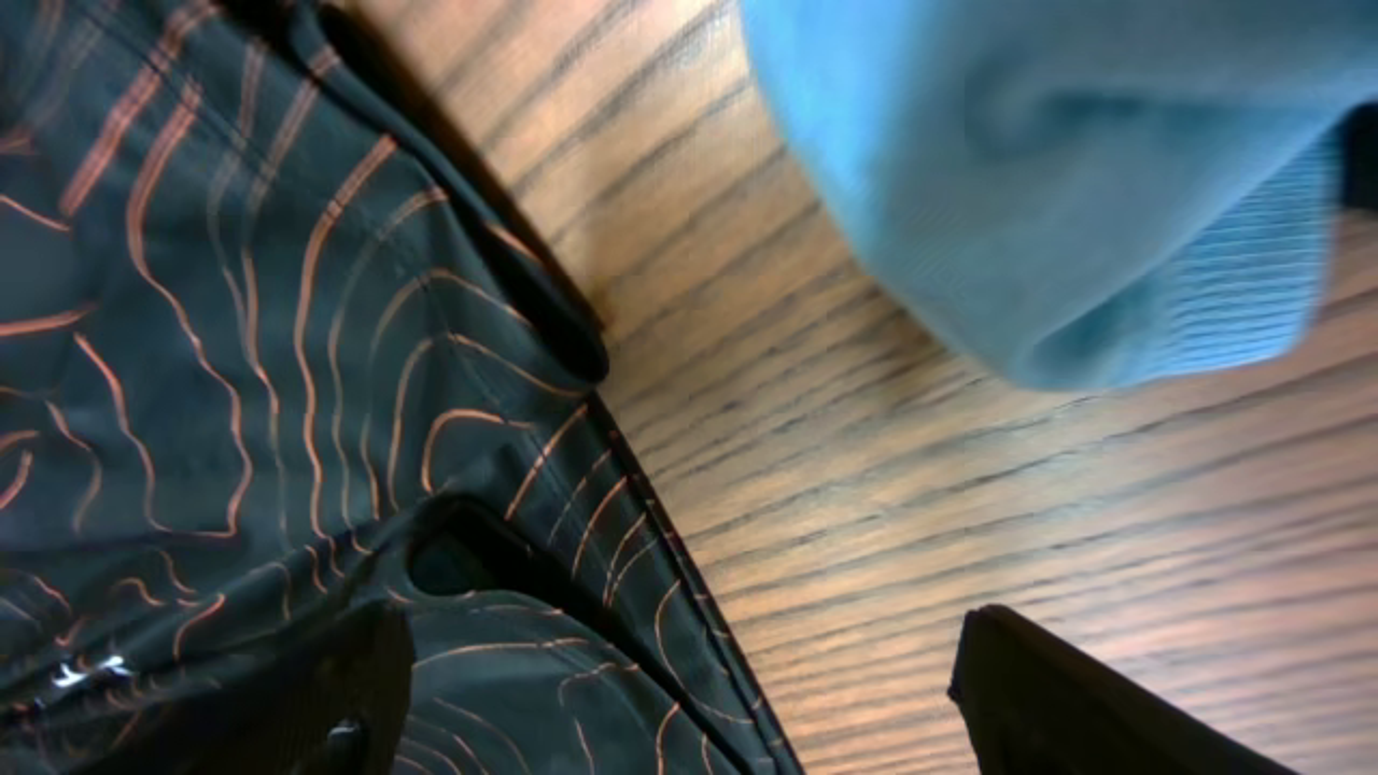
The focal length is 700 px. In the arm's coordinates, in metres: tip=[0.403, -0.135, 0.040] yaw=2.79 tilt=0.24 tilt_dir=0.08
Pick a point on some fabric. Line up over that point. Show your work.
Fabric: at (1064, 151)
Going straight down, the gripper lands at: (733, 454)
Offset right in the picture ≈ 0.037 m
Offset up in the picture ≈ 0.062 m
Picture right, in the arm's axes = (cos(yaw), sin(yaw)) = (cos(2.79), sin(2.79)) = (-0.939, 0.344)
Picture up, in the arm's axes = (-sin(yaw), cos(yaw)) = (-0.344, -0.939)
Move = offset right × picture right + offset up × picture up = 0.037 × (-0.939, 0.344) + 0.062 × (-0.344, -0.939) = (-0.056, -0.045) m
Goal = tip + move = (0.403, -0.135) + (-0.056, -0.045) = (0.347, -0.180) m
Length of the move = √((-0.056)² + (-0.045)²) = 0.072 m
Lined up before the move (within 0.02 m)? 0.072 ≥ 0.02, so no
